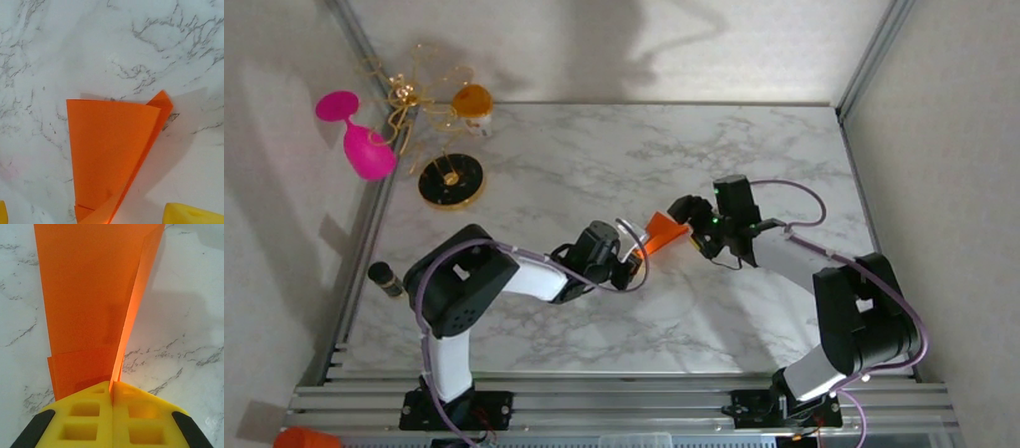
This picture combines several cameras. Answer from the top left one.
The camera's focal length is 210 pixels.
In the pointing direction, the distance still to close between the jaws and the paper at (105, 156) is 73 millimetres.
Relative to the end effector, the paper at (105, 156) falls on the right.
